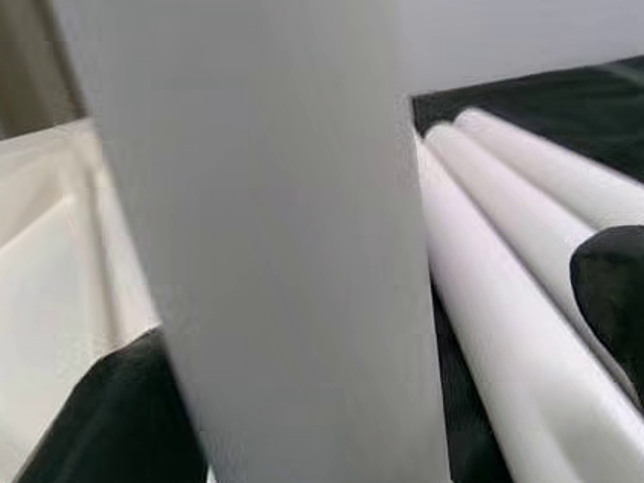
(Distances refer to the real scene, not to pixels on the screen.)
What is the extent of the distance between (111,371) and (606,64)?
1.752 ft

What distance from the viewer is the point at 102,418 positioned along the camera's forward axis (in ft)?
0.224

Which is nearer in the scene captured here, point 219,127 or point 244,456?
point 219,127

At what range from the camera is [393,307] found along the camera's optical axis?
69 millimetres

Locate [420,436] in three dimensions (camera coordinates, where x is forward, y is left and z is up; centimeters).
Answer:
(7.9, -1.3, -2.5)

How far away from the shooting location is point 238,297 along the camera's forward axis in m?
0.064

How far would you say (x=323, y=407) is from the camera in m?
0.070

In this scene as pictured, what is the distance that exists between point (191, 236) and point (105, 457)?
0.084 feet

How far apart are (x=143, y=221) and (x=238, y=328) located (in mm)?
15

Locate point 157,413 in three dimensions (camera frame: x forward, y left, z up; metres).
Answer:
(0.074, 0.019, -0.020)

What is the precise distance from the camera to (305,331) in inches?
2.62

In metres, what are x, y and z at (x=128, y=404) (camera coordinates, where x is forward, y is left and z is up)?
(0.070, 0.022, -0.018)

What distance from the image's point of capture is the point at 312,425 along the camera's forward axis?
7.1cm

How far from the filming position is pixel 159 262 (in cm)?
6.6

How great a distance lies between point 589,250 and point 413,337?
3.9 cm

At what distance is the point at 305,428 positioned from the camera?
0.232 ft

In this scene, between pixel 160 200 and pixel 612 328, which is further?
pixel 612 328

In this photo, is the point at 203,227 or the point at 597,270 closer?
the point at 203,227

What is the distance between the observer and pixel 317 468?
73mm

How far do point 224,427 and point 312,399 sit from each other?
0.014 metres
